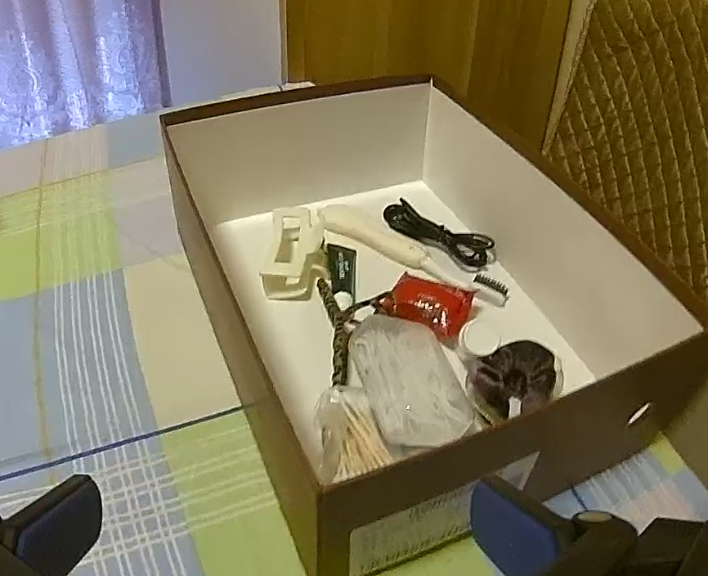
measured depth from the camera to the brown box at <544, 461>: 0.294 m
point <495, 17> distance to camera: 0.855 m
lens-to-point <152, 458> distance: 0.357 m
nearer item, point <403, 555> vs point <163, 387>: point <403, 555>
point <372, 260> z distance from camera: 0.507 m
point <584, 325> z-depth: 0.422 m
